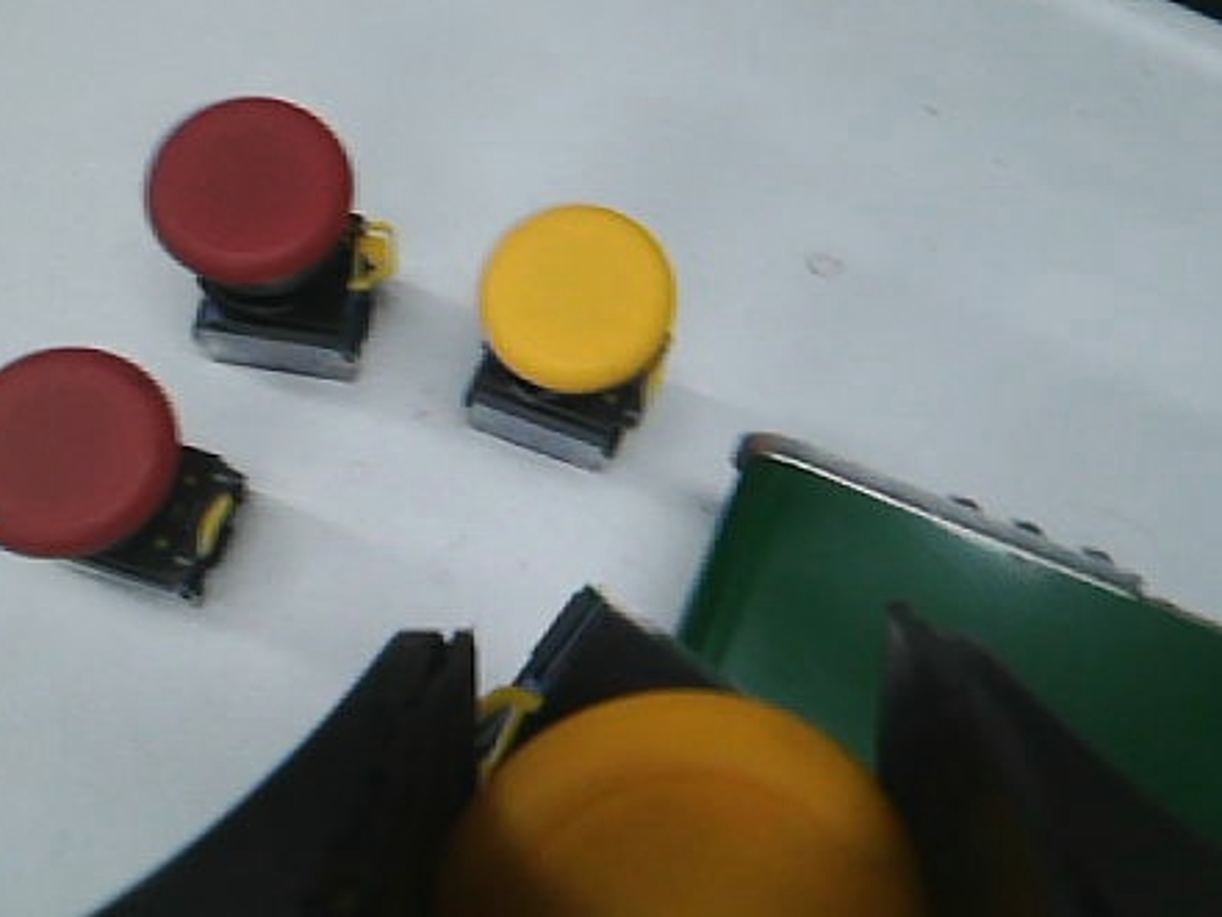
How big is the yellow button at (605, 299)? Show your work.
Real size ≈ 3.7 cm
Opposite edges: (480, 299), (674, 299)
Apparent size = 674 − 480 = 194 px
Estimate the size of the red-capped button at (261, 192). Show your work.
Real size ≈ 3.7 cm
Opposite edges: (148, 192), (350, 192)
Apparent size = 350 − 148 = 202 px
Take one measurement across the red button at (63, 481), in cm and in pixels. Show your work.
Real size ≈ 3.7 cm
Opposite edges: (63, 350), (63, 555)
Apparent size = 555 − 350 = 205 px
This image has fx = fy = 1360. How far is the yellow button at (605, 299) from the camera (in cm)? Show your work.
Depth = focal length × real size ÷ apparent size = 1360 × 3.7 ÷ 194 = 25.9 cm
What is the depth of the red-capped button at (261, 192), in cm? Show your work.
Depth = focal length × real size ÷ apparent size = 1360 × 3.7 ÷ 202 = 24.9 cm
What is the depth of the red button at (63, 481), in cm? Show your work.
Depth = focal length × real size ÷ apparent size = 1360 × 3.7 ÷ 205 = 24.5 cm
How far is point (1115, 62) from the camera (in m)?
0.376
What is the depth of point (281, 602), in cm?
30.9
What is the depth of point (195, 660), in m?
0.303
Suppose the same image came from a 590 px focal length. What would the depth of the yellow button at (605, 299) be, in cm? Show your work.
Depth = focal length × real size ÷ apparent size = 590 × 3.7 ÷ 194 = 11.3 cm
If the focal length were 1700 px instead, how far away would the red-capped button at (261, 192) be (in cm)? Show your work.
Depth = focal length × real size ÷ apparent size = 1700 × 3.7 ÷ 202 = 31.1 cm
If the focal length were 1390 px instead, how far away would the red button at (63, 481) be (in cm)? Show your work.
Depth = focal length × real size ÷ apparent size = 1390 × 3.7 ÷ 205 = 25.1 cm
